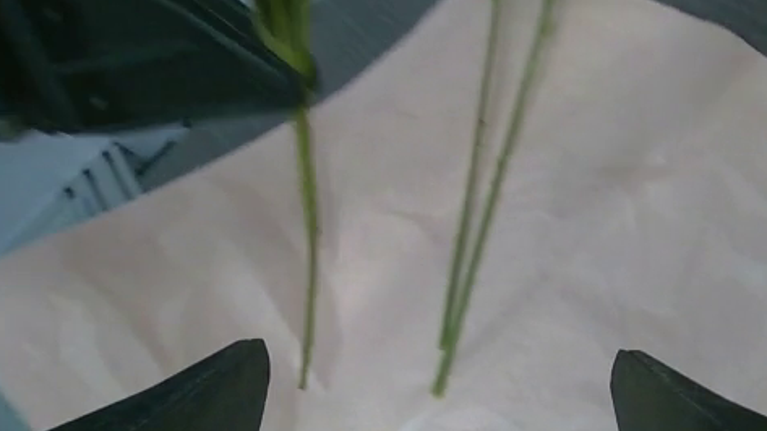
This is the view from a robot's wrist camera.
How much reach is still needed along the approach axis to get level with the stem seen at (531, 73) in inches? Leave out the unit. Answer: 14.7
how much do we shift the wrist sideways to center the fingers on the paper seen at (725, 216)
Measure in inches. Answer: 7.1 to the right
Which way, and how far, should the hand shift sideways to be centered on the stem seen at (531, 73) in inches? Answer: 2.6 to the right
